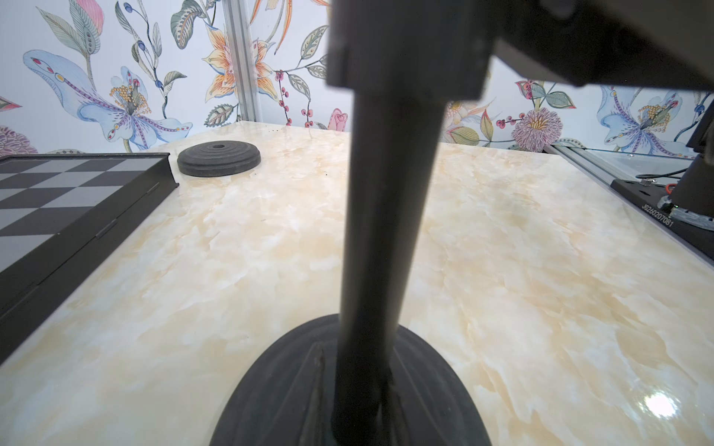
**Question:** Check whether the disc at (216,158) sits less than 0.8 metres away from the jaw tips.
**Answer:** yes

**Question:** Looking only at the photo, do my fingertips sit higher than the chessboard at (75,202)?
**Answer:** no

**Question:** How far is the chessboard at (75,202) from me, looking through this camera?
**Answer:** 0.194 metres

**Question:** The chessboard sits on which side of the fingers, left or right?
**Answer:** left

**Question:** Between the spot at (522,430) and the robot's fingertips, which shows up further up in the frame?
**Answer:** the robot's fingertips

